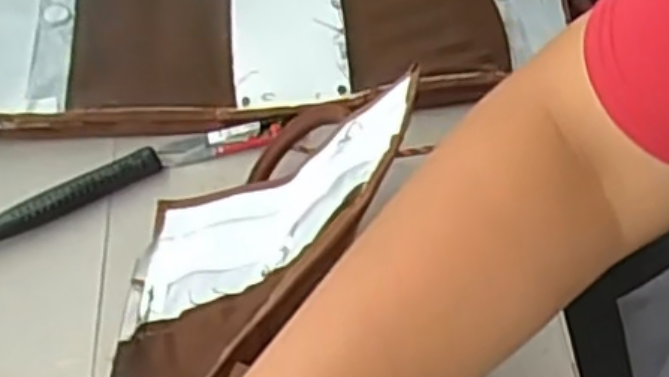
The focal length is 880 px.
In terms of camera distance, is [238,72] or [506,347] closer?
[506,347]

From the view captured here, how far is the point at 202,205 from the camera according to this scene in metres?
0.617

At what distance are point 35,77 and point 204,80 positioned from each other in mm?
127

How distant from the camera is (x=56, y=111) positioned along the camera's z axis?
0.655 metres

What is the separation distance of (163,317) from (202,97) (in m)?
0.178

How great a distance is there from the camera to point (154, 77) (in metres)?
0.675

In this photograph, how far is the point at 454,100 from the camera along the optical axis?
0.661 metres

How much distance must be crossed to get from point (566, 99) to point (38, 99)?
457mm

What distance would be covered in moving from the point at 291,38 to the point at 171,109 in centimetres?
11.4

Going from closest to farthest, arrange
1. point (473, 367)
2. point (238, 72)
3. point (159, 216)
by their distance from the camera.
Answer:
point (473, 367), point (159, 216), point (238, 72)

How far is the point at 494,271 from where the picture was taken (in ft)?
1.036

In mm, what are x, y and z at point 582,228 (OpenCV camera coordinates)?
(92, 15, 323)

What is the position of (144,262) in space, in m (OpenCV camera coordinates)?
(-0.129, 0.051, 0.600)

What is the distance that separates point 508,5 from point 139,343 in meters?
0.398

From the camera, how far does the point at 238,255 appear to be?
564 millimetres

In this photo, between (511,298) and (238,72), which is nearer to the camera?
(511,298)

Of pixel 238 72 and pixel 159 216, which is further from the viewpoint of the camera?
pixel 238 72

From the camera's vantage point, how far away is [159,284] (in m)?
0.586

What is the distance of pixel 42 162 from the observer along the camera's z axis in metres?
0.666

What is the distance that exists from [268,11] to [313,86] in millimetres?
84

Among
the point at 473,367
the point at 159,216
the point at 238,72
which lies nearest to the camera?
the point at 473,367

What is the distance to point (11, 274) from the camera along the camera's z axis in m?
0.591

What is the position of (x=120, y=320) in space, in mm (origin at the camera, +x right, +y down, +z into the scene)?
(-140, 87, 577)
